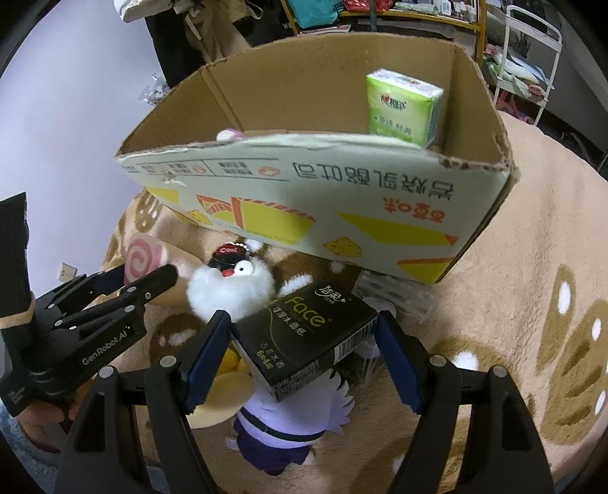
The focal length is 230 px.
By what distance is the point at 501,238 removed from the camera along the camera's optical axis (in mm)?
141

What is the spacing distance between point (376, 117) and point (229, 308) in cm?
17.5

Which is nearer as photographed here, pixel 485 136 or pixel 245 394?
pixel 485 136

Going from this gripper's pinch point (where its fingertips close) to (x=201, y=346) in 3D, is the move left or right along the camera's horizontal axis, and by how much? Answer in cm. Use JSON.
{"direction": "left", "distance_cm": 4.0}

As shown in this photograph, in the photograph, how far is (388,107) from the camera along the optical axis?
5.34 inches

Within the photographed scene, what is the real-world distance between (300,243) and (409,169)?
10.4 cm

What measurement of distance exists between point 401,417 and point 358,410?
0.031 meters

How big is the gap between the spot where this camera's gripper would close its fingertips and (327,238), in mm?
47

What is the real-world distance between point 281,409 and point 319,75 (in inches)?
9.83

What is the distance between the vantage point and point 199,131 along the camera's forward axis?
20.9cm

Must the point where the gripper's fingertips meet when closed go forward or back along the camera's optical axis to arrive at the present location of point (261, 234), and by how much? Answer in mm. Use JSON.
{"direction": "forward", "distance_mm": 41}

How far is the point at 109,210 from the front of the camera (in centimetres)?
80.4

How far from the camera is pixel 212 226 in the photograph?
201mm

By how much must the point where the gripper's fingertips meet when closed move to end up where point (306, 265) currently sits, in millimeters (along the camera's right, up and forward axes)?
(2, 27, 51)

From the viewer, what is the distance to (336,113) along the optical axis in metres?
0.198

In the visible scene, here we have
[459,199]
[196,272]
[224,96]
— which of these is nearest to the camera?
[459,199]

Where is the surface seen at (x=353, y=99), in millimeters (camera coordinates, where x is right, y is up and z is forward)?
(46, 138, 176)

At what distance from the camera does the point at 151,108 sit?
0.754 metres

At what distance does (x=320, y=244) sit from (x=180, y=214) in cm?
14.6

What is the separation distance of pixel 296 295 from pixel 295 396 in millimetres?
59

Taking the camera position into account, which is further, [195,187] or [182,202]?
[182,202]

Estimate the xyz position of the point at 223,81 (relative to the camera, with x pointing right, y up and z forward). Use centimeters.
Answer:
(-8.5, 18.4, 19.2)

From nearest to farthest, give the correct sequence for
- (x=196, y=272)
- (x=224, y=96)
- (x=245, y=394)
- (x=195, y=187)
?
(x=245, y=394) < (x=195, y=187) < (x=196, y=272) < (x=224, y=96)

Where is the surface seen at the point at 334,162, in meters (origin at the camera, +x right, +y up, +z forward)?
(0.010, 0.029, 0.072)

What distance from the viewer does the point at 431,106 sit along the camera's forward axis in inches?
4.46

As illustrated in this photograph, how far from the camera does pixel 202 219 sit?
0.192m

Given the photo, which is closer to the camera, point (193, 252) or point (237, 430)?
point (237, 430)
